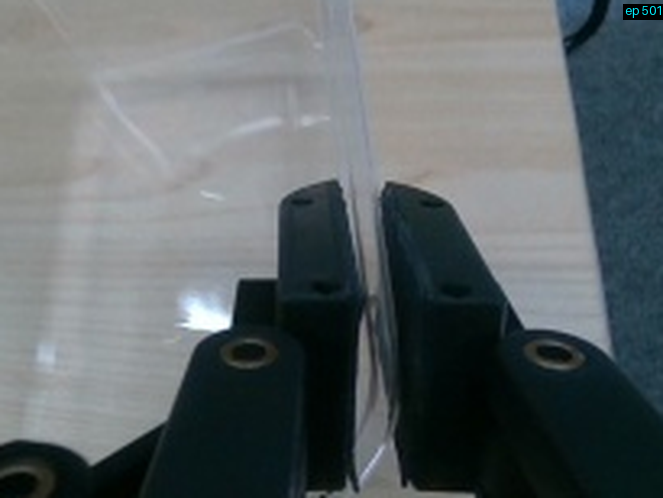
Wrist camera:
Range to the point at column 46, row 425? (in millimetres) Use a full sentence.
The depth of the point at column 46, row 425 is 168 mm.
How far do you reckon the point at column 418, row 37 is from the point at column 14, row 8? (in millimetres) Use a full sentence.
The distance from the point at column 418, row 37 to the point at column 14, row 8 is 148 mm.
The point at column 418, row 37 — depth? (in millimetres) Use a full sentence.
Along the camera's viewing axis, the point at column 418, row 37 is 231 mm out.
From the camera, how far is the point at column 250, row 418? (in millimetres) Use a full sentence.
Judging by eye, the point at column 250, row 418 is 63 mm from the camera.
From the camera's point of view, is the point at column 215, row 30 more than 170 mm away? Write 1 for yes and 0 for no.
1
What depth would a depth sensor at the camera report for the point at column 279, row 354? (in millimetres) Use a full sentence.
The point at column 279, row 354 has a depth from the camera of 72 mm.
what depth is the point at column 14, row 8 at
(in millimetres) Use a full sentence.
Relative to the camera, the point at column 14, row 8 sits at a depth of 248 mm.
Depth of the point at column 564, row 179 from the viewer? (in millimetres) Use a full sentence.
From where the picture was taken, the point at column 564, row 179 is about 199 mm away.
